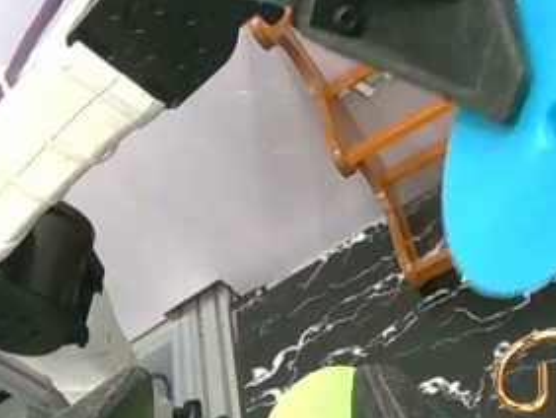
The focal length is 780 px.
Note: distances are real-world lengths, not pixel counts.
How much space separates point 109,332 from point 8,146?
0.200 meters

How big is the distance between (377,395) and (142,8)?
0.244 m

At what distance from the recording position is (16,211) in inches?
17.10

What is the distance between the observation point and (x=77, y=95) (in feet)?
1.230

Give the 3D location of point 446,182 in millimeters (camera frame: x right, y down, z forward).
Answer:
(41, -6, 190)

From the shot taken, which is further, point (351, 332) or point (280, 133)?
point (280, 133)

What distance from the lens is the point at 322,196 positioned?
3.080 feet

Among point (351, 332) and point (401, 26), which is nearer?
point (401, 26)

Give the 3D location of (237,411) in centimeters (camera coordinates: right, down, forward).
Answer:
(-4.5, 22.3, 84.2)

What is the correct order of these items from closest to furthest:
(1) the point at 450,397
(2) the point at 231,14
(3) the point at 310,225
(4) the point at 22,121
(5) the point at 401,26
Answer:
(5) the point at 401,26 → (2) the point at 231,14 → (4) the point at 22,121 → (1) the point at 450,397 → (3) the point at 310,225

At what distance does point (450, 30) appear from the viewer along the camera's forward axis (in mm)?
198

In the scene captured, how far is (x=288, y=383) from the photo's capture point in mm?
822

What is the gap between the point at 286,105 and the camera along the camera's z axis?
85.9 centimetres

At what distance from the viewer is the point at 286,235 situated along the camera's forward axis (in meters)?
0.971

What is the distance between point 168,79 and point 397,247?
48.3cm

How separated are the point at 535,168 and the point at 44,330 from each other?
15.47 inches

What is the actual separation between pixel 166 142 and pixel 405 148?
27.0 centimetres

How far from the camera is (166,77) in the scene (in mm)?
355

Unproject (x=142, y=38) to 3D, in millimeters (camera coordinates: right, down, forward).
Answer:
(-58, -72, 341)

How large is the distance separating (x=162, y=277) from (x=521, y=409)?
509 mm

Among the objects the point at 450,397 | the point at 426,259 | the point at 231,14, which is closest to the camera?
the point at 231,14

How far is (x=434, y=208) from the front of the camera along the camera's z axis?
0.857m

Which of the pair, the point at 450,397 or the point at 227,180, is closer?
the point at 450,397
